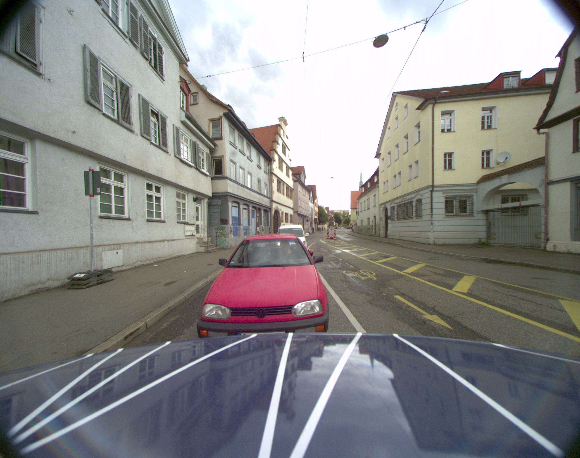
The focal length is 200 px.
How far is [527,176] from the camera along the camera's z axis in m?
11.6

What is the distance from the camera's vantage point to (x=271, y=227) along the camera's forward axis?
2390 centimetres

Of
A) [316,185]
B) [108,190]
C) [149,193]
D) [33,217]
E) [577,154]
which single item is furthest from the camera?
[316,185]

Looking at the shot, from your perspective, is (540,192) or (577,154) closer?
(577,154)

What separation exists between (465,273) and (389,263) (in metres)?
2.51

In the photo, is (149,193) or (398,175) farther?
(398,175)

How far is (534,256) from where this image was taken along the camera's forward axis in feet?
32.2

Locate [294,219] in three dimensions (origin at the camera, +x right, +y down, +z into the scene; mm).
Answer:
(665, -2275, 37696)

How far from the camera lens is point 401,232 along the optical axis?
20719mm

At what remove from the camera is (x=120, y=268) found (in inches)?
264

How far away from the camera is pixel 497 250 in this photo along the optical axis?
12.3 m

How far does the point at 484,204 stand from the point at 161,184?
67.4 feet

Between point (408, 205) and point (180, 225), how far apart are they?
63.9 ft

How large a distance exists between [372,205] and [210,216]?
24628 millimetres

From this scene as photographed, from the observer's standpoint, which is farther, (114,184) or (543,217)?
(543,217)

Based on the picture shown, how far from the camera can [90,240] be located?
19.1 ft

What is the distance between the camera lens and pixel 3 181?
4376 mm

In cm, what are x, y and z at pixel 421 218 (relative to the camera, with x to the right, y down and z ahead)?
(1077, -108, 1680)

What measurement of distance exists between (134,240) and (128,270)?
1.13 metres

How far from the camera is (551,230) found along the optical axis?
10408 millimetres

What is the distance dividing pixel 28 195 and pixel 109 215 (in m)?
2.06

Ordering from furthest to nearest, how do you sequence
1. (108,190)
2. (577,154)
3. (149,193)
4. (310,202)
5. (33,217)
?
1. (310,202)
2. (577,154)
3. (149,193)
4. (108,190)
5. (33,217)

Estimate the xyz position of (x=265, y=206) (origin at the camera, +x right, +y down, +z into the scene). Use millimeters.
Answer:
(-2697, -2648, 21879)
